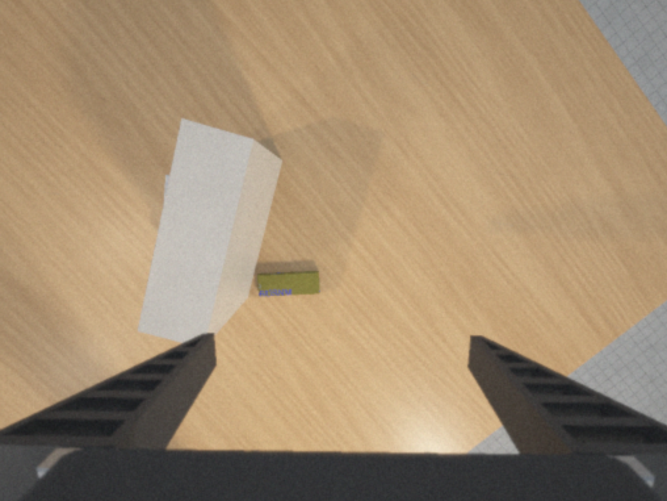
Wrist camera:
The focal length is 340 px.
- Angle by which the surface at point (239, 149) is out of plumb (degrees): 90
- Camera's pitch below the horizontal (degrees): 82
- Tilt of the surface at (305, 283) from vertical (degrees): 90
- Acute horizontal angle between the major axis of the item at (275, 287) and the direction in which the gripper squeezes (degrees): 3
